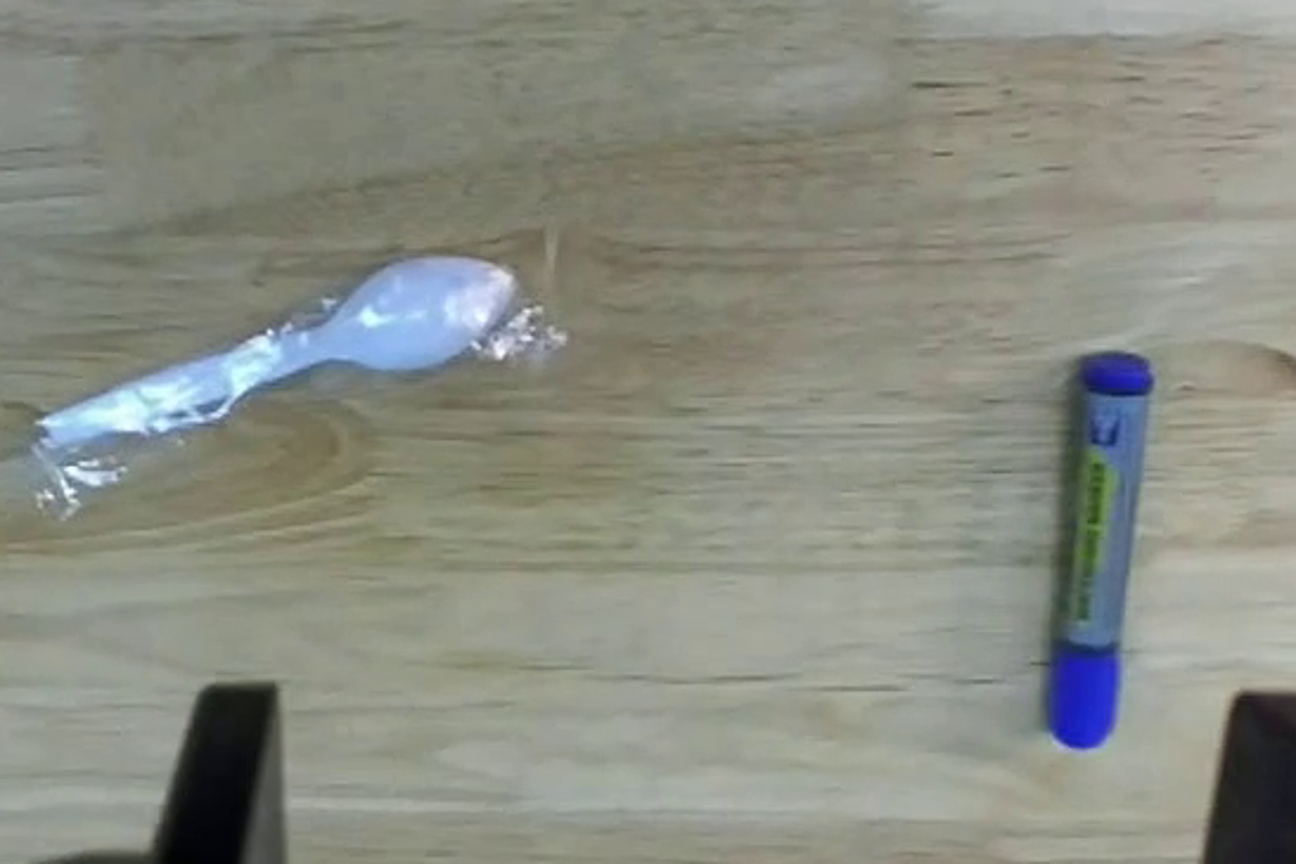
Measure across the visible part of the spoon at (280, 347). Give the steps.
True size: about 12.8 cm
Edge pixels: (99, 393), (515, 289)
Size in pixels = sqrt((515 - 99)^2 + (393 - 289)^2) = 429 px
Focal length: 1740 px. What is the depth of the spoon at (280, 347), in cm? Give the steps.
Distance = focal length * true size / size in pixels = 1740 * 12.8 / 429 = 51.9 cm
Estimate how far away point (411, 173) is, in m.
0.490
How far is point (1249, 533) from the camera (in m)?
0.531
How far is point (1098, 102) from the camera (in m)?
0.475
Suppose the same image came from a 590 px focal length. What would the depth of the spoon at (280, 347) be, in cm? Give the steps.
Distance = focal length * true size / size in pixels = 590 * 12.8 / 429 = 17.6 cm
